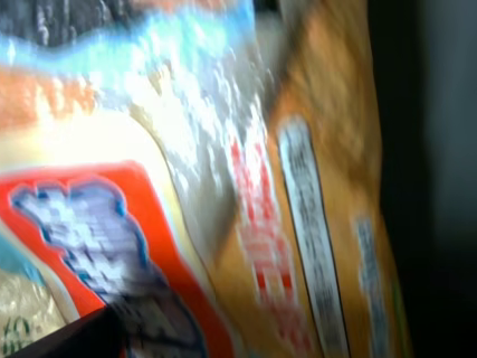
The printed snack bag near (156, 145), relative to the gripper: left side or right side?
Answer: left
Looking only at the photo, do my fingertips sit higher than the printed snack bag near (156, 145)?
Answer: no
